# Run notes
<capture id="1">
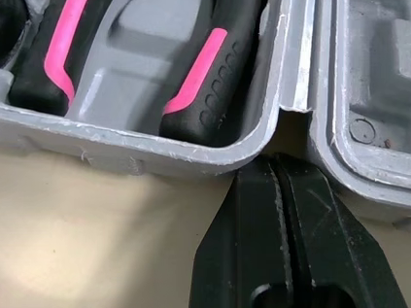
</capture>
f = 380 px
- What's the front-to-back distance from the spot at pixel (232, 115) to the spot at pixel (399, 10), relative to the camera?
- ~2.8 cm
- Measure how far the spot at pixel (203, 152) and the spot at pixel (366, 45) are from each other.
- ~7.1 cm
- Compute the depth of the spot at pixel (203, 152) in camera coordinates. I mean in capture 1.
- ~7.6 cm
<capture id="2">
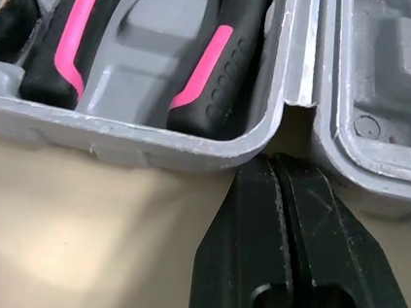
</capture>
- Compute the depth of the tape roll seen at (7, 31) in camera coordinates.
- ~9.5 cm
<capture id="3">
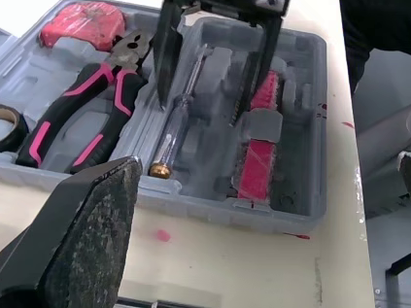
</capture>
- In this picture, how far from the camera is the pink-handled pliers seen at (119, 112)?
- ~25.8 cm
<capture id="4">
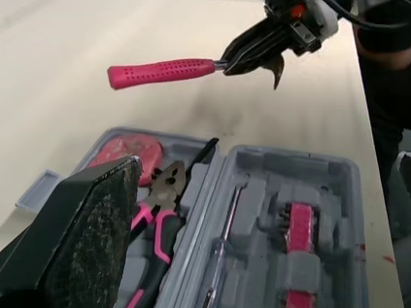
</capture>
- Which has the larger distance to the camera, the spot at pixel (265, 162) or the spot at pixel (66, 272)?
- the spot at pixel (265, 162)
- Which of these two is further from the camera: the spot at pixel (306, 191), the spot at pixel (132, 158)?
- the spot at pixel (306, 191)
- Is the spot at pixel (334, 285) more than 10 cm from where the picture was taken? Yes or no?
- yes
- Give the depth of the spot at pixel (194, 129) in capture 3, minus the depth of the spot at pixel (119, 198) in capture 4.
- 17.0 cm
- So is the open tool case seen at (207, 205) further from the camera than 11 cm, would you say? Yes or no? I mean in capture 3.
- yes
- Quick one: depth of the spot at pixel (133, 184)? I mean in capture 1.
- ~9.7 cm
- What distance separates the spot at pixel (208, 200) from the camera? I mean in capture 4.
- ~30.6 cm
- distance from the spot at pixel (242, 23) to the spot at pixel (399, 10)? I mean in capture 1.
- ~6.4 cm
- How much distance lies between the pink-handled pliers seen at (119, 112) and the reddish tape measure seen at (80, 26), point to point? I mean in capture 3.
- ~11.3 cm
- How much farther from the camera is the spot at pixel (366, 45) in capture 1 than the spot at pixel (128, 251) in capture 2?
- 2.3 cm
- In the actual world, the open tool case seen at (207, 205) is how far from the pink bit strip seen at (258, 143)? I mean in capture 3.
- ~5.8 cm
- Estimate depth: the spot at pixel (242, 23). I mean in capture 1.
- ~9.4 cm
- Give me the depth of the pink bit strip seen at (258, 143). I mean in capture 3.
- ~24.3 cm
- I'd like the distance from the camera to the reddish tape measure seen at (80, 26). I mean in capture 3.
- ~32.3 cm
